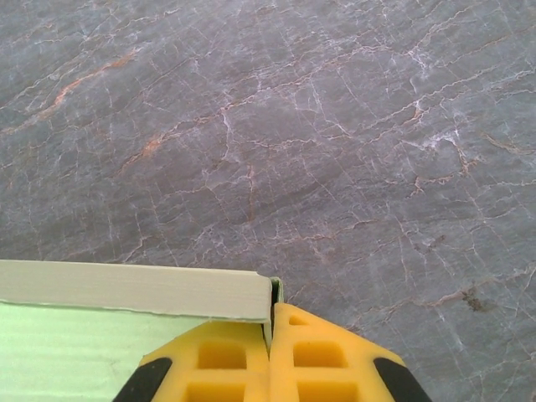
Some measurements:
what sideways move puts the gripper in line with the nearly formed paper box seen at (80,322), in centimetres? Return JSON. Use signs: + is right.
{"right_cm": -5.6}
